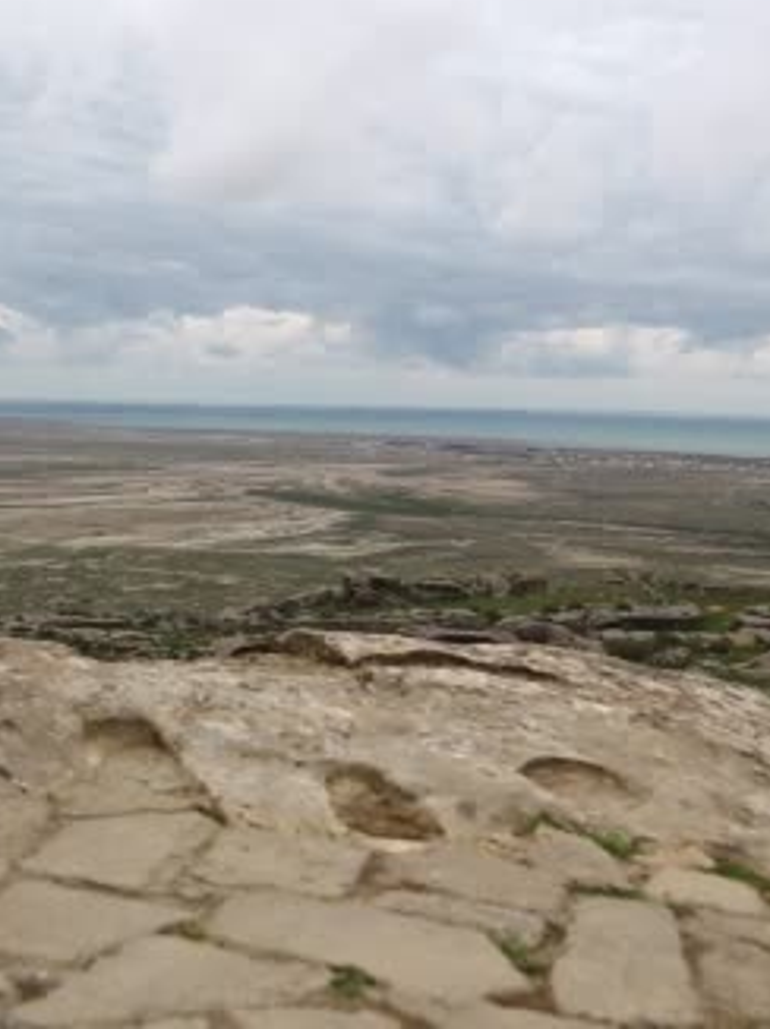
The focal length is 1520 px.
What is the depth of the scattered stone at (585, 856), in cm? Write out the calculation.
Opposite edges: (528, 842), (631, 882)
Actual span: about 32.2 cm
Span in the image = sqrt((631 - 528)^2 + (882 - 842)^2) = 110 px
Distance from the camera = focal length * actual span / span in the image = 1520 * 32.2 / 110 = 444.9 cm
